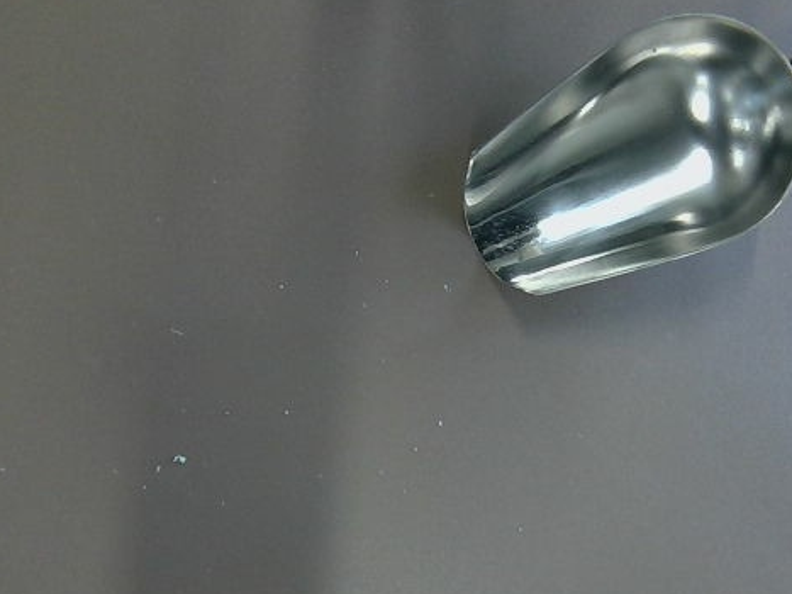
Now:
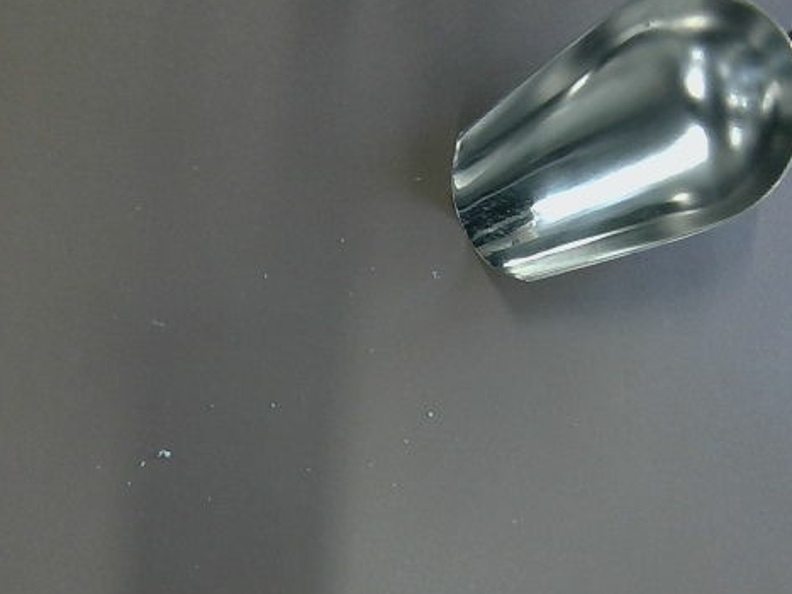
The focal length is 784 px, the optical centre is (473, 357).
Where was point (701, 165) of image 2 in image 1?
[704, 186]
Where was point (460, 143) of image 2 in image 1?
[472, 162]
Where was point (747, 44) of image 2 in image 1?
[750, 71]
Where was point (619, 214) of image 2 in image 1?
[624, 232]
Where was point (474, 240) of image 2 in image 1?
[484, 254]
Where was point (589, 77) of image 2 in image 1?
[597, 100]
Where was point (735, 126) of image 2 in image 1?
[737, 149]
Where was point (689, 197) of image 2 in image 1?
[692, 217]
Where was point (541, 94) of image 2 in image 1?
[551, 116]
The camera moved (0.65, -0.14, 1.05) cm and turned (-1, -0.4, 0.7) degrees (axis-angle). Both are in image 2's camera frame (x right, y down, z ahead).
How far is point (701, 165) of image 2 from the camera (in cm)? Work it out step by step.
Same point in image 1: (704, 186)
Lens distortion: small
With the camera's turn undone = (704, 186) rotated by (1, 0.4, -0.7) degrees = (709, 168)
Shift in x = 709 - 701 = 8 px, too small to triangulate
Estimated depth ~ 32.8 cm
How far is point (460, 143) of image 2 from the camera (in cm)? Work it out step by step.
Same point in image 1: (472, 162)
Lens distortion: small
With the camera's turn undone = (472, 162) rotated by (1, 0.4, -0.7) degrees = (475, 147)
Shift in x = 475 - 460 = 15 px
Pixels from centre = 475 - 473 = 2 px
Depth = (focal length * move right - pixels from centre * move ahead) / shift = (784 * 0.65 - 2 * 1.05) / 15 = (509.6 - 2.1) / 15 = 507.5 / 15 = 33.8 cm
